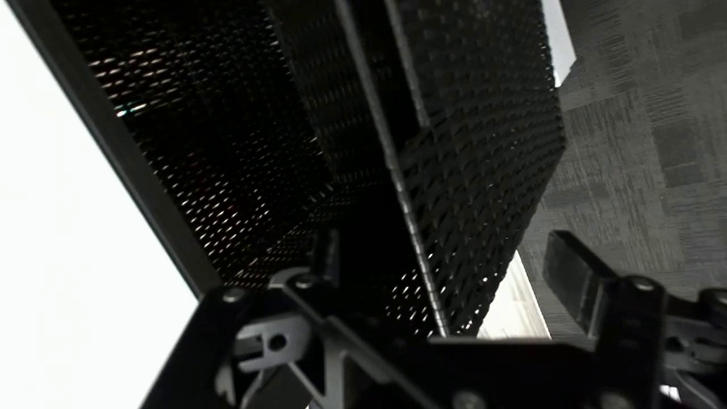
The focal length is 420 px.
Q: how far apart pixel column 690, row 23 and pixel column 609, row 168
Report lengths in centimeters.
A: 42.3 centimeters
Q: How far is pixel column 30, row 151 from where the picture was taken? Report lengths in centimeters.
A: 23.2 centimeters
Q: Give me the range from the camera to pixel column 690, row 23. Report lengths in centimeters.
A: 104.1 centimeters
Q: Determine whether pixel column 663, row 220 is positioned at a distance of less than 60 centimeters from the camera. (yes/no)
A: no
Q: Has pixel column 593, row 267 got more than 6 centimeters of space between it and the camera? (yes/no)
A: yes
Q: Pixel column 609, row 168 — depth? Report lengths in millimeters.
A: 1285 millimeters
